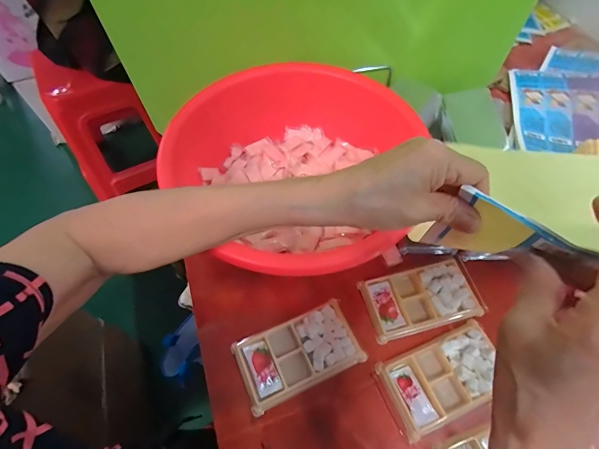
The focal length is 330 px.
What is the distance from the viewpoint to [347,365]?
37.9cm

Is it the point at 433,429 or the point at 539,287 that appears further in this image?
the point at 433,429

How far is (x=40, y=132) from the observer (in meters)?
1.495

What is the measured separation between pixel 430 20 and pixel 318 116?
8.11 inches

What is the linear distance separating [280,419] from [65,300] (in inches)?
9.52

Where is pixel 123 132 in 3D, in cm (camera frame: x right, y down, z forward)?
(-75.3, -39.1, 142.2)

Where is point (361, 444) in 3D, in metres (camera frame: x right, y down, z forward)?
(0.064, 0.227, 0.343)

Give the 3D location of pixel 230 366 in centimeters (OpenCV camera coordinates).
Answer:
(-8.0, 16.3, 38.3)

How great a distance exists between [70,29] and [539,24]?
1045 mm

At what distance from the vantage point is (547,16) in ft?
2.405

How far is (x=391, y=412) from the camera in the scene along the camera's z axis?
1.162ft

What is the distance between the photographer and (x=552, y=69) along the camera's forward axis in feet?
2.055

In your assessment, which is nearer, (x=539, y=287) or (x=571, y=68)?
(x=539, y=287)

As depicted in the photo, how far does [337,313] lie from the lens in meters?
0.403

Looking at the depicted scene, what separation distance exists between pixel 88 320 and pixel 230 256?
1.720 feet

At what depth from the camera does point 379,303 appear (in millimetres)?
410

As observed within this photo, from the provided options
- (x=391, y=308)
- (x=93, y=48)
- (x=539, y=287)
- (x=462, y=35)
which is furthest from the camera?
(x=93, y=48)

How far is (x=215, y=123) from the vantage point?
47.0 cm

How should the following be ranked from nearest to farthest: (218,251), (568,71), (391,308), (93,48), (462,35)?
(218,251), (391,308), (462,35), (568,71), (93,48)

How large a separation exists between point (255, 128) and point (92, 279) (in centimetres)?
32.4

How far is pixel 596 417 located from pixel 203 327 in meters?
0.358

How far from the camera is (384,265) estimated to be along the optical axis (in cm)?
43.6

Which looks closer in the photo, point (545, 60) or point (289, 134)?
point (289, 134)
